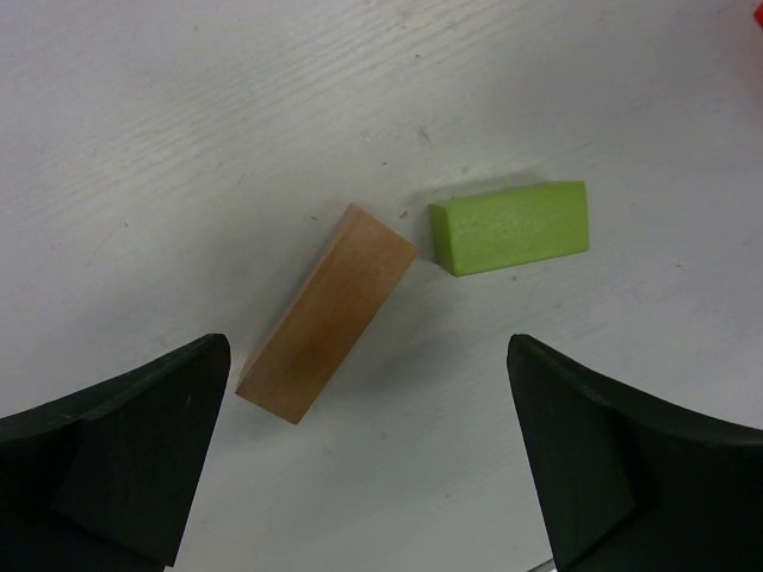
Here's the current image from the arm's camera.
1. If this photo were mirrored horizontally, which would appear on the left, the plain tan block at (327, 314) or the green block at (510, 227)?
the green block
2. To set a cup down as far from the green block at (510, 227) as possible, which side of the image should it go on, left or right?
left
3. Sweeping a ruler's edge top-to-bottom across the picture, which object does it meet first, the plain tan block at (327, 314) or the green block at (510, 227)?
the green block
